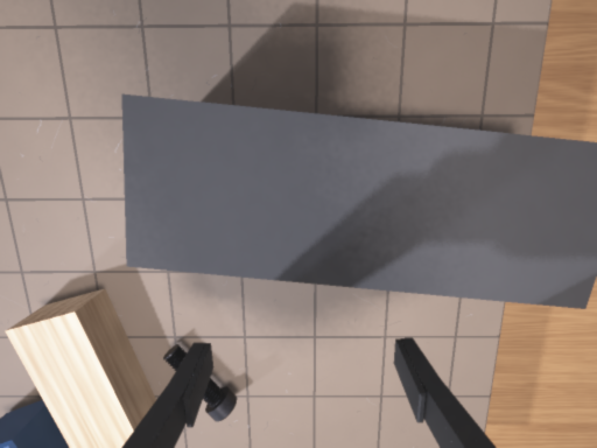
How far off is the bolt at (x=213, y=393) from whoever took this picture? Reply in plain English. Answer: From the viewpoint of this photo, the bolt at (x=213, y=393) is 17.7 cm away.
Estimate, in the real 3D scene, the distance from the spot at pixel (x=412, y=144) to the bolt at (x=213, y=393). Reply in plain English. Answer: A string stretched from the spot at pixel (x=412, y=144) to the bolt at (x=213, y=393) would measure 15.6 cm.
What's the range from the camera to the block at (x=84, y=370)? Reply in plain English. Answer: The block at (x=84, y=370) appears at a camera distance of 15.8 cm.
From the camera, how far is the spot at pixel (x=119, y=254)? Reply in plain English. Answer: Seen from the camera, the spot at pixel (x=119, y=254) lies at a depth of 17.0 cm.
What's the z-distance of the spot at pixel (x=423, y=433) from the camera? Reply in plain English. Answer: The z-distance from the camera to the spot at pixel (x=423, y=433) is 19.5 cm.
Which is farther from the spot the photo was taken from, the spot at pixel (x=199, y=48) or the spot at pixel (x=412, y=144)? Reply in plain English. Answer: Given the spot at pixel (x=199, y=48) and the spot at pixel (x=412, y=144), the farther one from the lens is the spot at pixel (x=199, y=48).
